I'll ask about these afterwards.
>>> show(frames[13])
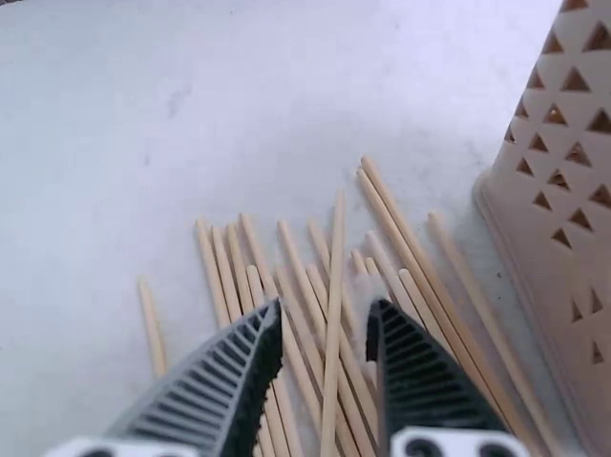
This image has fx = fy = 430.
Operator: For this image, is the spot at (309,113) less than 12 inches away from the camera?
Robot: yes
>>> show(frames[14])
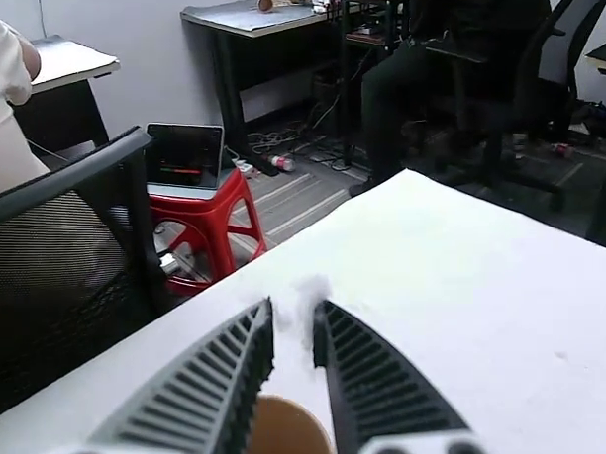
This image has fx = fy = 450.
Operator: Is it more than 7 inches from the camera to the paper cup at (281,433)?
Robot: yes
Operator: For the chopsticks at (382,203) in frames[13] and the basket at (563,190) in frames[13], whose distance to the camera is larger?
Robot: My answer is the chopsticks.
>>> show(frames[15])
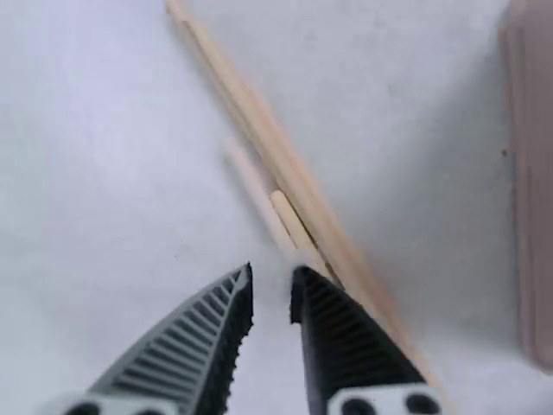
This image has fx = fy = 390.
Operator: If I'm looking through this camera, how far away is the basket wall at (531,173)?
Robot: Depth: 5 inches.
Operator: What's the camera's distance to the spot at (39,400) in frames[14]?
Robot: 18 inches.
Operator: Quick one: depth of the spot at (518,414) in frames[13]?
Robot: Depth: 7 inches.
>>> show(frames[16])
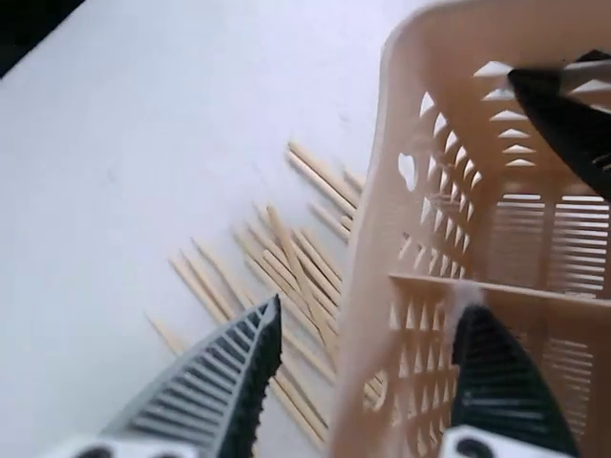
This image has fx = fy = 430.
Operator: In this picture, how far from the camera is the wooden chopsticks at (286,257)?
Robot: It's 11 inches away.
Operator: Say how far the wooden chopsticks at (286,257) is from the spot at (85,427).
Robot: It comes to 7 inches.
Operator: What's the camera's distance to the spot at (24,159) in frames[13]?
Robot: Looks like 10 inches.
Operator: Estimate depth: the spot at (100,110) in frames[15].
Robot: The spot at (100,110) in frames[15] sits about 5 inches away.
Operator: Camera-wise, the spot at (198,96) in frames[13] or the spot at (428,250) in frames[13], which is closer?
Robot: The nearer one is the spot at (428,250) in frames[13].
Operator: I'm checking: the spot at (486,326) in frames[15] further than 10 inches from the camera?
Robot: no
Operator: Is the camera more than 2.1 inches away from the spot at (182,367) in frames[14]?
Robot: yes
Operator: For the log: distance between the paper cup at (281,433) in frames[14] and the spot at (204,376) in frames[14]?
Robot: Just about 7 inches.
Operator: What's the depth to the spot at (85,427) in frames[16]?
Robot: I'd estimate 11 inches.
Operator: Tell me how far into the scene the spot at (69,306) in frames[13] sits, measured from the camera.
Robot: Depth: 9 inches.
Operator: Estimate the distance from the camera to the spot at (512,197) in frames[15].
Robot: It's roughly 5 inches from the lens.
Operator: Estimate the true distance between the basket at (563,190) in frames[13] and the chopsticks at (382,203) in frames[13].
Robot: I get 4 inches.
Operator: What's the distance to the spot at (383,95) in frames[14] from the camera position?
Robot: Close to 68 inches.
